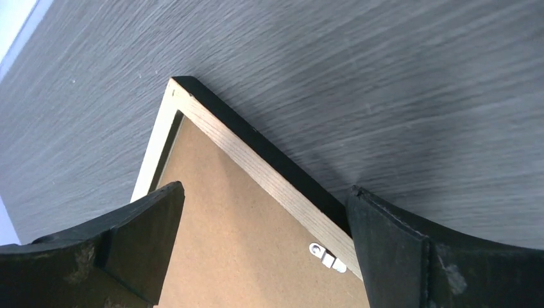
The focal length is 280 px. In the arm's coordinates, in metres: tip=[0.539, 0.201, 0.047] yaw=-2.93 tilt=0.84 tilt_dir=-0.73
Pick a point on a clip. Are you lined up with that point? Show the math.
Clip: at (327, 257)
Going straight down, the gripper lands at: (274, 185)
Error right in the picture ≈ 0.030 m
Error up in the picture ≈ -0.041 m
Picture right, in the arm's axes = (cos(yaw), sin(yaw)) = (cos(-2.93), sin(-2.93)) = (-0.978, -0.210)
Picture up, in the arm's axes = (-sin(yaw), cos(yaw)) = (0.210, -0.978)
Move = error right × picture right + error up × picture up = 0.030 × (-0.978, -0.210) + (-0.041) × (0.210, -0.978) = (-0.038, 0.034) m
Target = tip + move = (0.539, 0.201) + (-0.038, 0.034) = (0.501, 0.235) m
Distance to move = √((-0.038)² + 0.034²) = 0.051 m
Lined up (within 0.02 m)? 0.051 ≥ 0.02, so no
